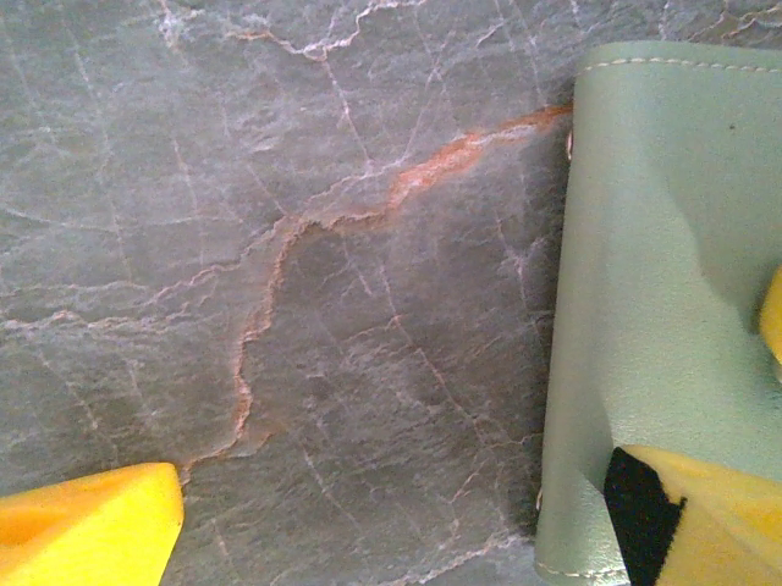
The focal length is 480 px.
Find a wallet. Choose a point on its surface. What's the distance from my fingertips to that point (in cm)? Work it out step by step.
Where the fingertips would meet: pixel (391, 471), depth ≈ 9.4 cm
Wallet: pixel (660, 281), depth ≈ 8.9 cm
Ahead = object depth − fingertip depth = 8.9 − 9.4 = -0.5 cm
Right of the fingertips ≈ 5.0 cm
Down from the fingertips ≈ -3.7 cm
Straight-line distance = √(ahead² + right² + down²) = √((-0.5)² + 5.0² + (-3.7)²) = 6.2 cm
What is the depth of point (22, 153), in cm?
8.4
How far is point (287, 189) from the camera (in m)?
0.09
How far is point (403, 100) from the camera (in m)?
0.09
